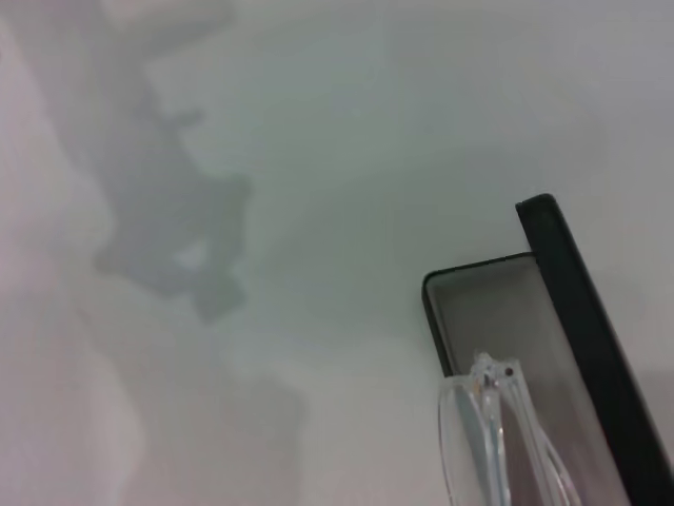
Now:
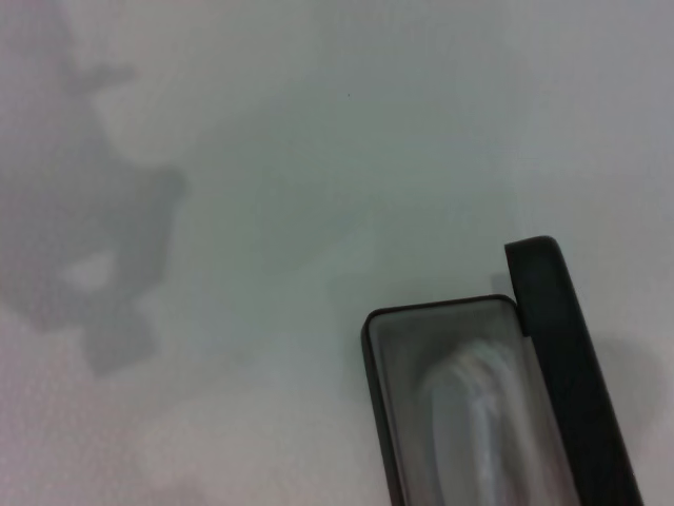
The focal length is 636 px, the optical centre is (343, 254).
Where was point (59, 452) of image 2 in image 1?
[215, 393]
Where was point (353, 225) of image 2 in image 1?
[411, 215]
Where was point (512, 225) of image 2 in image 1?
hidden
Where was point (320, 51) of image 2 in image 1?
[375, 87]
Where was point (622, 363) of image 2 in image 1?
[644, 299]
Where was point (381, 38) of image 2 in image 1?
[423, 69]
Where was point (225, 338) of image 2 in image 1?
[323, 307]
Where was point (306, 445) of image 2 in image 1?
[390, 377]
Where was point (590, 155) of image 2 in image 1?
[606, 137]
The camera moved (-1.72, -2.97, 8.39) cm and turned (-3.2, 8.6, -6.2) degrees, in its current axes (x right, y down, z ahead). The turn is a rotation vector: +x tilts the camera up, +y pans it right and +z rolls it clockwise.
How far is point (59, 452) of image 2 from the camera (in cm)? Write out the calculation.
In image 1: (215, 393)
Lens distortion: small
Corrected for the turn = (215, 393) rotated by (3.2, -8.6, 6.2) degrees = (101, 341)
Disparity in y = 341 - 452 = -111 px
Pixels from centre = 341 - 254 = 87 px
Depth = (focal length * move down - pixels from centre * move ahead) / disparity = (636 * (-2.97) - 87 * 8.39) / (-111) = (-1888.92 - 729.93) / (-111) = -2618.85 / (-111) = 23.6 cm
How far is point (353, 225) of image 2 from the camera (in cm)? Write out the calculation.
In image 1: (411, 215)
Lens distortion: small
Corrected for the turn = (411, 215) rotated by (3.2, -8.6, 6.2) degrees = (321, 182)
Disparity in y = 182 - 225 = -43 px
Pixels from centre = 182 - 254 = -72 px
Depth = (focal length * move down - pixels from centre * move ahead) / disparity = (636 * (-2.97) - (-72) * 8.39) / (-43) = (-1888.92 - (-604.08)) / (-43) = -1284.84 / (-43) = 29.9 cm
